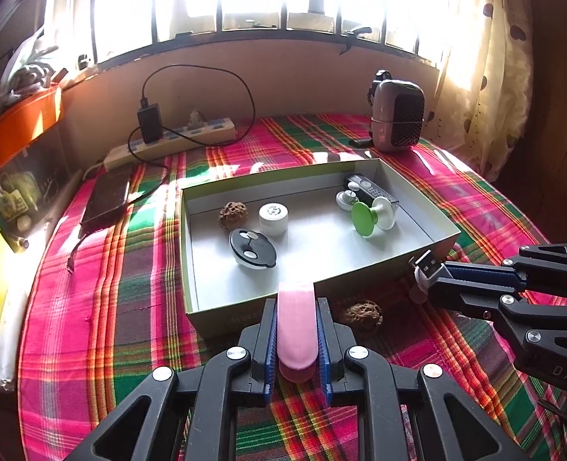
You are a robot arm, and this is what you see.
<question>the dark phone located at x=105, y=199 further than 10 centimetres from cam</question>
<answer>yes</answer>
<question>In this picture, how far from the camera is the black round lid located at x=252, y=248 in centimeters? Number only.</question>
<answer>19.3</answer>
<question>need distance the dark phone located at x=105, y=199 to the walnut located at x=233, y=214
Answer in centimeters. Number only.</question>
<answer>20.9</answer>
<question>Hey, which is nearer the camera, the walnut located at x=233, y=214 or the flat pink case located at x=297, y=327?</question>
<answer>flat pink case</answer>
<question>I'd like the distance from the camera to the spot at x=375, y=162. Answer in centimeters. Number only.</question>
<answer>28.6</answer>
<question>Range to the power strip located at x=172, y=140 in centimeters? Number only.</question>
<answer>37.6</answer>
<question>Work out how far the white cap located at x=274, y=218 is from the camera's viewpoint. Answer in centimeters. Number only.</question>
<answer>21.9</answer>
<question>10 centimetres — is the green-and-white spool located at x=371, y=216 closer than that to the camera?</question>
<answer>no</answer>
